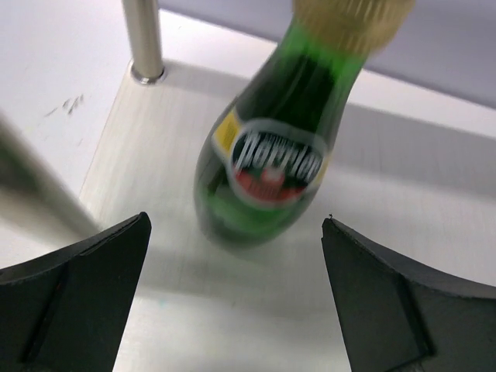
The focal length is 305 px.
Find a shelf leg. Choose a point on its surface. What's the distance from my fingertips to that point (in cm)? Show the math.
Where the fingertips would meet: at (234, 224), depth ≈ 14.9 cm
Shelf leg: at (145, 39), depth ≈ 22.7 cm
Forward = object depth - fingertip depth = 22.7 - 14.9 = 7.8 cm
Right of the fingertips ≈ -7.1 cm
Down from the fingertips ≈ -12.9 cm
Straight-line distance = √(forward² + right² + down²) = √(7.8² + (-7.1)² + (-12.9)²) = 16.7 cm
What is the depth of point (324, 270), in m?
0.229
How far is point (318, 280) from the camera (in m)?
0.225
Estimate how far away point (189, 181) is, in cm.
23.4
